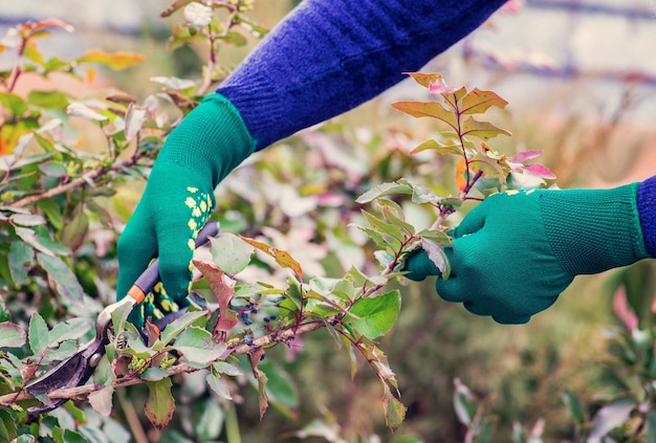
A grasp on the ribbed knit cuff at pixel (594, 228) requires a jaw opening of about 8.1cm.
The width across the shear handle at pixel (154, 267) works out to 1.7cm.
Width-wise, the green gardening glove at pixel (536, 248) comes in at 9.2cm.
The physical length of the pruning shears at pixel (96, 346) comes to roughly 19.3cm.
